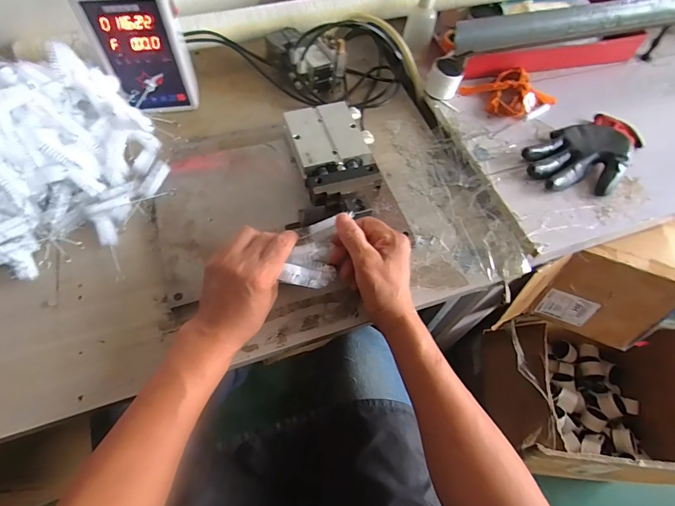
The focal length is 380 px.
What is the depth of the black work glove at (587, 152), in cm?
56.1
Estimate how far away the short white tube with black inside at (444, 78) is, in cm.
61.5
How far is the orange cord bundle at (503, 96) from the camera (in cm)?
62.1
